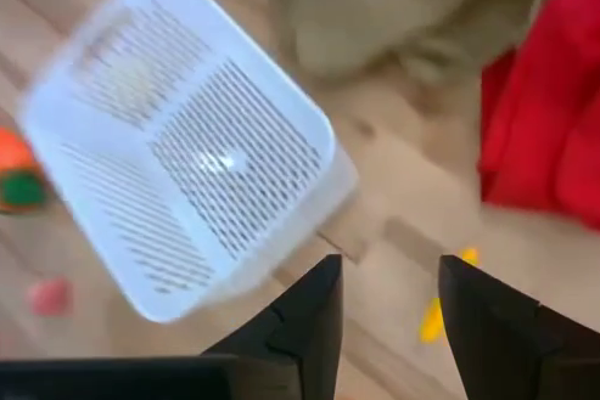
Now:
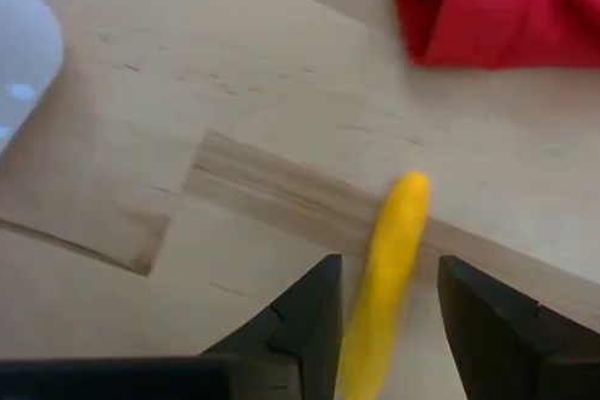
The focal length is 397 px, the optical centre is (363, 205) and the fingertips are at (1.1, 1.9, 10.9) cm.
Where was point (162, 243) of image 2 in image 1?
[365, 253]
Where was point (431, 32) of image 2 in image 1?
[490, 188]
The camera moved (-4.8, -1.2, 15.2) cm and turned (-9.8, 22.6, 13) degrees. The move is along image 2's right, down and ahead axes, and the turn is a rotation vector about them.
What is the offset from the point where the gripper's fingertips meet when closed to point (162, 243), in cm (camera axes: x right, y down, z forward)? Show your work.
In image 1: (365, 253)
Lens distortion: small
Without the rotation = (365, 253) rotated by (9.8, -22.6, -13) degrees = (206, 203)
Shift in x = 206 − 162 = 44 px
Pixels from centre = 206 − 363 = -157 px
Depth = (focal length × move right − pixels from centre × move ahead) ÷ shift = (397 × (-4.8) − (-157) × 15.2) ÷ 44 = (-1905.6 − (-2386.4)) ÷ 44 = 480.8 ÷ 44 = 10.9 cm
Right of the camera = (x − centre x) × depth ÷ focal length = (162 − 363) × 10.9 ÷ 397 = -5.5 cm
Down from the camera = (y − centre y) × depth ÷ focal length = (243 − 205) × 10.9 ÷ 397 = 1.0 cm
From the fingertips = (right, down, depth) − fingertips = (-5.5, 1.0, 10.9) − (1.1, 1.9, 10.9) = (-6.6, -0.9, 0.0) cm
If I closed now, would that point be between the fingertips? no
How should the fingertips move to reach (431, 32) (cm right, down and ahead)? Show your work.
In image 1: (490, 188)
Lens distortion: small
Without the rotation = (490, 188) rotated by (9.8, -22.6, -13) degrees = (317, 110)
Shift in x = 317 − 431 = -114 px
Pixels from centre = 317 − 363 = -46 px
Depth = (focal length × move right − pixels from centre × move ahead) ÷ shift = (397 × (-4.8) − (-46) × 15.2) ÷ (-114) = (-1905.6 − (-699.2)) ÷ (-114) = -1206.4 ÷ (-114) = 10.6 cm
Right of the camera = (x − centre x) × depth ÷ focal length = (431 − 363) × 10.6 ÷ 397 = 1.8 cm
Down from the camera = (y − centre y) × depth ÷ focal length = (32 − 205) × 10.6 ÷ 397 = -4.6 cm
From the fingertips = (right, down, depth) − fingertips = (1.8, -4.6, 10.6) − (1.1, 1.9, 10.9) = (0.7, -6.5, -0.3) cm
If I closed now, would that point be between the fingertips? no
